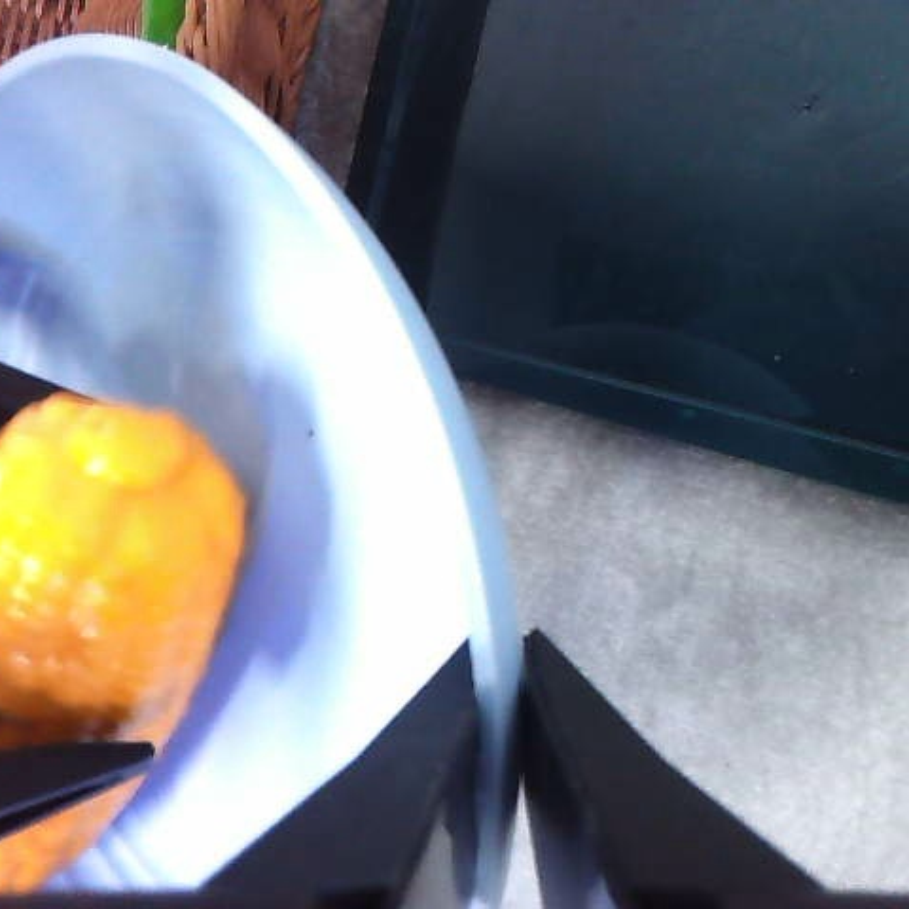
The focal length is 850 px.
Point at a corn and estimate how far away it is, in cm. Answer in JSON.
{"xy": [71, 606], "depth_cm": 12.1}
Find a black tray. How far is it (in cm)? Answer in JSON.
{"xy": [773, 226], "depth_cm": 20.3}
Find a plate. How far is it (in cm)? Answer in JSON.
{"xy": [355, 358], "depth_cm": 13.0}
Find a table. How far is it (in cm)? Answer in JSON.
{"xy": [735, 625], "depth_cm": 20.4}
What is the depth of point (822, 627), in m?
0.194
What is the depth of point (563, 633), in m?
0.227
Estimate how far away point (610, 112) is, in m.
0.229
